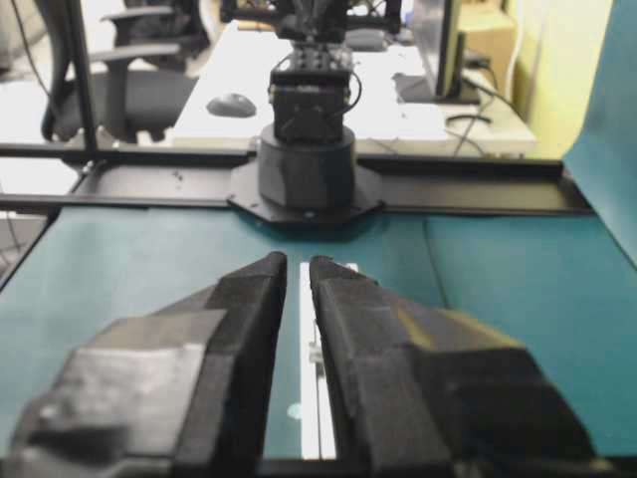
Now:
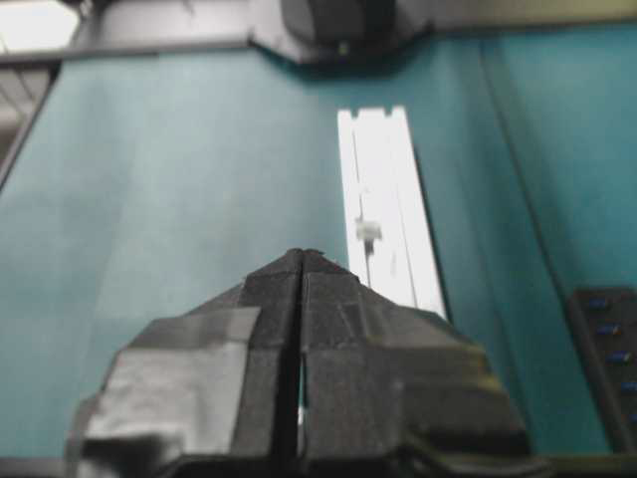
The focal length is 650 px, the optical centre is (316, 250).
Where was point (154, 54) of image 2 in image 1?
[144, 207]
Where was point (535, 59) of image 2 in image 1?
[470, 237]
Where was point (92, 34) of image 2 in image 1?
[90, 188]
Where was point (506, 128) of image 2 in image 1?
[443, 287]
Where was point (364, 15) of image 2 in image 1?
[328, 190]
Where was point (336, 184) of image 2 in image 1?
[295, 321]
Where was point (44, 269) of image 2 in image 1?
[20, 372]
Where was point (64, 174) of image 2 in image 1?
[50, 296]
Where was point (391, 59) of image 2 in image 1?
[349, 227]
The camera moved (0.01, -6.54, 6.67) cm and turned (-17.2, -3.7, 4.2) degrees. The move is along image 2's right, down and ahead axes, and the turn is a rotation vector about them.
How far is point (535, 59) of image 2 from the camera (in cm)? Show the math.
Match in image 1: (470, 237)
Lens distortion: small
Without the rotation = (470, 237) rotated by (17.2, 3.7, -4.2) degrees = (516, 18)
Shift in y = 18 - 59 = -41 px
Pixels from centre = 18 - 250 = -232 px
Depth = (focal length · move down - pixels from centre · move ahead) / shift = (650 · (-6.54) - (-232) · 6.67) / (-41) = (-4251 - (-1547.44)) / (-41) = -2703.56 / (-41) = 65.9 cm
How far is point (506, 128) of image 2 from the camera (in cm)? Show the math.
Match in image 1: (443, 287)
Lens distortion: small
Without the rotation = (443, 287) rotated by (17.2, 3.7, -4.2) degrees = (487, 76)
Shift in y = 76 - 128 = -52 px
Pixels from centre = 76 - 250 = -174 px
Depth = (focal length · move down - pixels from centre · move ahead) / shift = (650 · (-6.54) - (-174) · 6.67) / (-52) = (-4251 - (-1160.58)) / (-52) = -3090.42 / (-52) = 59.4 cm
